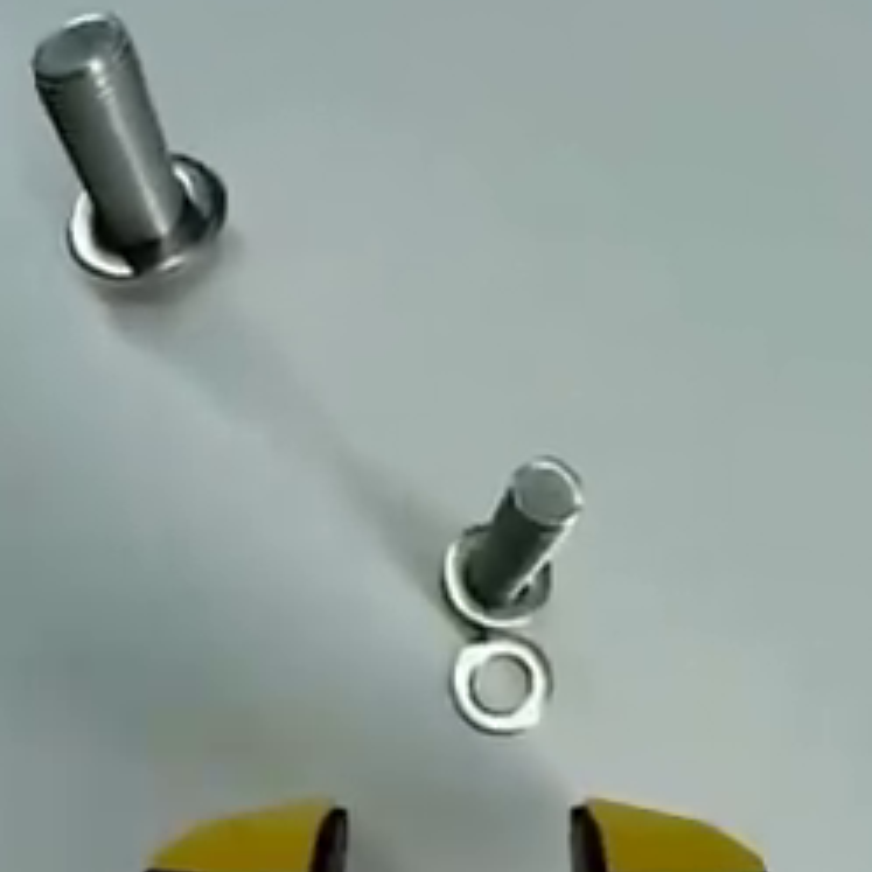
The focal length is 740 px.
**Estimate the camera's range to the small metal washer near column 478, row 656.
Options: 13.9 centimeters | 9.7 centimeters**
13.9 centimeters

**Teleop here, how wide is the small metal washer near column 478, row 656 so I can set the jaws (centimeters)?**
1.8 centimeters

